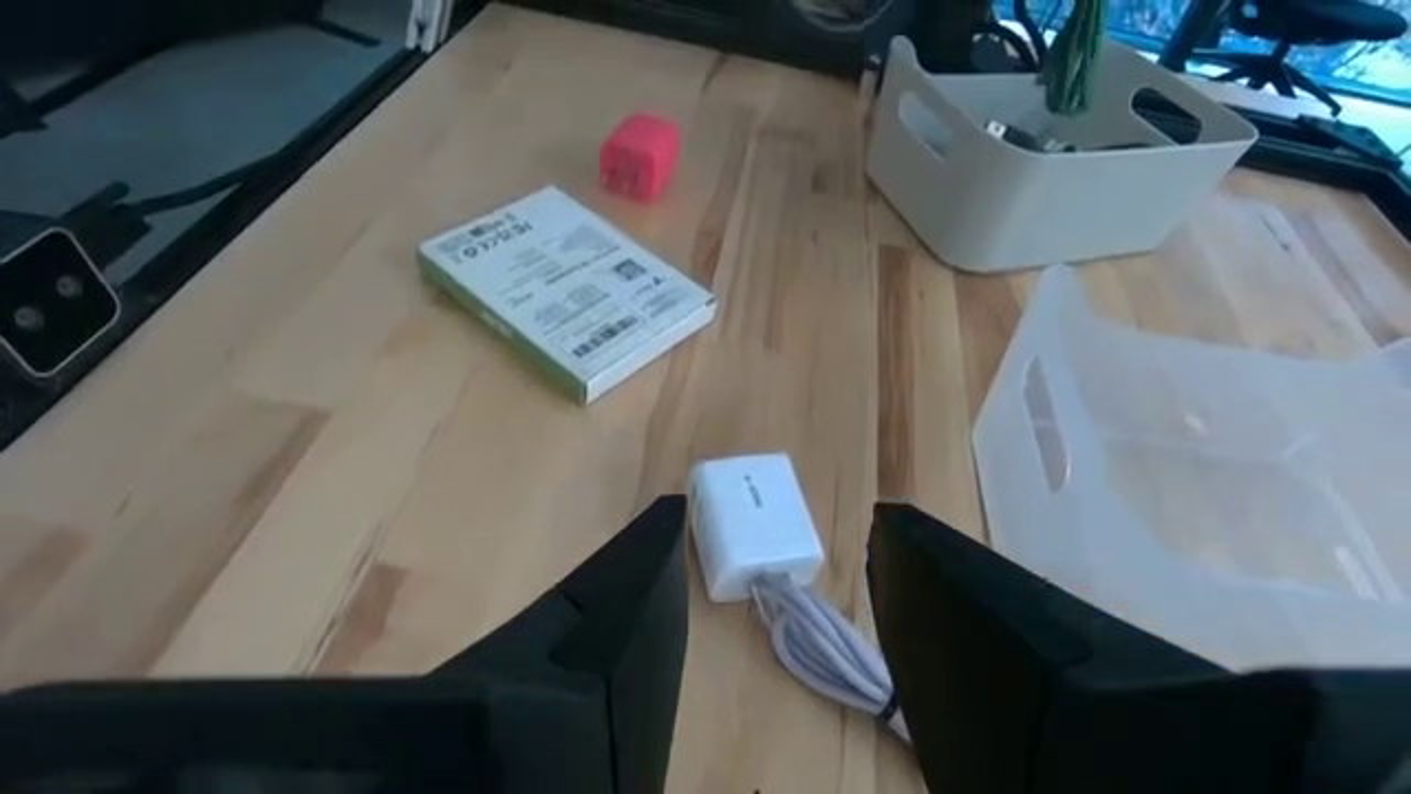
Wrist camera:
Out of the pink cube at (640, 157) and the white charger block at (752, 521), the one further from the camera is the pink cube.
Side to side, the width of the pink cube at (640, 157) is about 4.0 cm.
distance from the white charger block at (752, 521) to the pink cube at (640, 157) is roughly 23.5 cm
